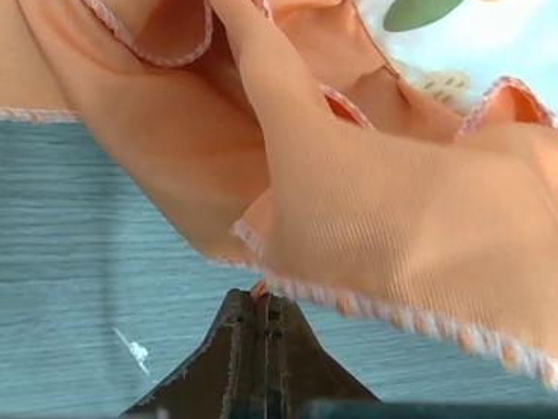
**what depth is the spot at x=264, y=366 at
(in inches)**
3.9in

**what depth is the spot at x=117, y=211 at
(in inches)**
9.7in

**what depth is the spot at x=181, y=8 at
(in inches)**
6.1in

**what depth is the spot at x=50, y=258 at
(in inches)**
9.4in

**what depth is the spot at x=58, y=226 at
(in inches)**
9.4in

